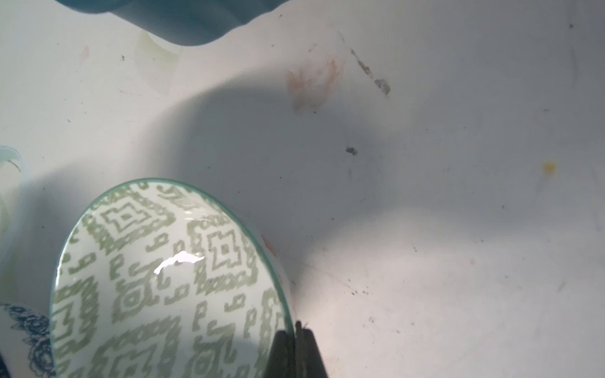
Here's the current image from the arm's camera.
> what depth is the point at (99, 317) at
4.9 in
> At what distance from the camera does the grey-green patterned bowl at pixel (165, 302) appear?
5.1 in
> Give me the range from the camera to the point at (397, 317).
5.5 in
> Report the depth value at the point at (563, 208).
4.8 in
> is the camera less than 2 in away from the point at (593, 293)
no
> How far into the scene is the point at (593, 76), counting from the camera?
4.7 in
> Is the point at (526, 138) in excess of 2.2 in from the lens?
yes
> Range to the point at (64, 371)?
4.5 in
